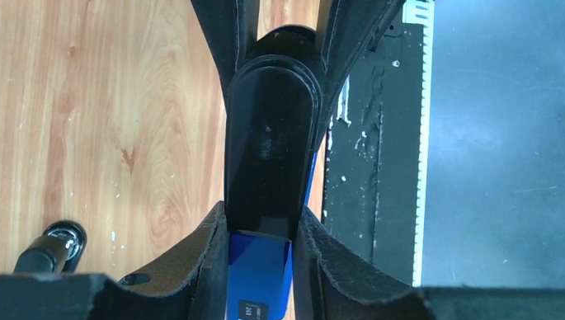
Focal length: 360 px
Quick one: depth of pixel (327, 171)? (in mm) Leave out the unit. 398
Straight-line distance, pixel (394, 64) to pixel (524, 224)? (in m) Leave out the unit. 0.281
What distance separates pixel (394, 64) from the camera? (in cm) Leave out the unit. 42.3
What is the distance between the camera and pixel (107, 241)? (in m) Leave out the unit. 0.326
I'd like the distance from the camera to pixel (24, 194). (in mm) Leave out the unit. 305
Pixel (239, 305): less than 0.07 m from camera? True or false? false
